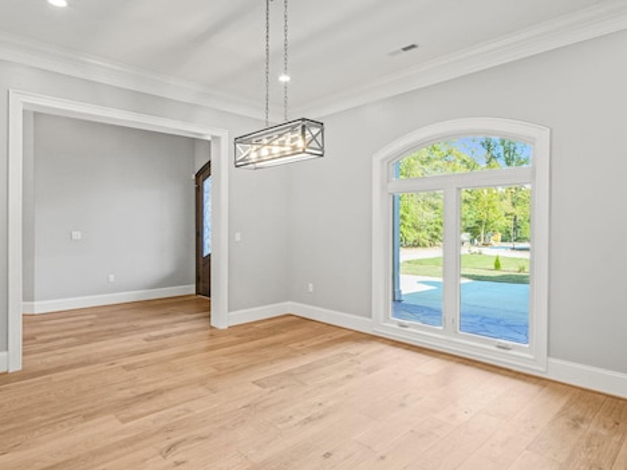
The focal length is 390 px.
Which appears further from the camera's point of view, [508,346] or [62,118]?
[62,118]

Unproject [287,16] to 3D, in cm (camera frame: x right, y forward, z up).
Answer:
(-22, 316, 176)

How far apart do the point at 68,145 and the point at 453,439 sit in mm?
6510

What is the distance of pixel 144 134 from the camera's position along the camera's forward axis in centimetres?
690

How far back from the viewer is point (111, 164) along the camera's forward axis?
6.50 m

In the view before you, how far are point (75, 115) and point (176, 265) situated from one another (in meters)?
3.88

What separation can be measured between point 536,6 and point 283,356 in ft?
12.2

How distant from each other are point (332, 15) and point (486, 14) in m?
1.23

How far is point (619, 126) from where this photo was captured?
3.21 metres

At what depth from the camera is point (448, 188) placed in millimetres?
4285

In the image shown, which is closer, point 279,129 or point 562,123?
point 279,129

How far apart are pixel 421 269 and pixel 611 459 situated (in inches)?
95.5

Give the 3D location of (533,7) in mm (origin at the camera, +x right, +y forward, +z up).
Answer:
(1695, 3154, 1765)

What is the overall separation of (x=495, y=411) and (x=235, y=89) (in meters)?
4.21

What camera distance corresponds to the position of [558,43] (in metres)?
3.45

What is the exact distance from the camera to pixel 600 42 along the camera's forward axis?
3.28 meters

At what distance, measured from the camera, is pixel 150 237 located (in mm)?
7005

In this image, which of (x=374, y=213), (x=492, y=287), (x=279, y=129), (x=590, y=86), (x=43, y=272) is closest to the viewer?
(x=279, y=129)

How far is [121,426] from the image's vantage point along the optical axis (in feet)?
8.43

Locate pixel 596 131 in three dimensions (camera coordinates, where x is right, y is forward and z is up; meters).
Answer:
(2.26, 3.31, 0.83)

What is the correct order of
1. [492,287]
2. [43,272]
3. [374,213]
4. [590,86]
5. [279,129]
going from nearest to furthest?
1. [279,129]
2. [590,86]
3. [492,287]
4. [374,213]
5. [43,272]

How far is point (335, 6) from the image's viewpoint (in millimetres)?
3022

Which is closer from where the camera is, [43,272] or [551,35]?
[551,35]
